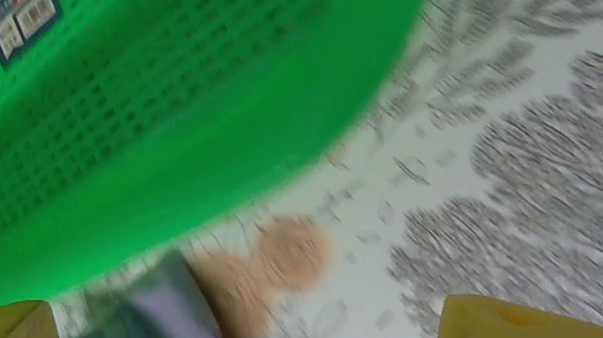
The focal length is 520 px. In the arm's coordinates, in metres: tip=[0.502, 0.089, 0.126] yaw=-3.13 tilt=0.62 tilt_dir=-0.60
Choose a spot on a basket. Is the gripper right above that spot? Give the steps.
Basket: at (146, 8)
Where the gripper would land: (394, 197)
Gap right in the image ≈ -0.105 m
Gap up in the image ≈ 0.074 m
Image right, in the arm's axes = (cos(yaw), sin(yaw)) = (cos(-3.13), sin(-3.13)) = (-1.000, -0.012)
Image up, in the arm's axes = (-sin(yaw), cos(yaw)) = (0.012, -1.000)
Move = gap right × image right + gap up × image up = -0.105 × (-1.000, -0.012) + 0.074 × (0.012, -1.000) = (0.106, -0.073) m
Target = tip + move = (0.502, 0.089) + (0.106, -0.073) = (0.608, 0.016) m
Length of the move = √(0.106² + (-0.073)²) = 0.129 m
Lined up (within 0.02 m)? 0.129 ≥ 0.02, so no
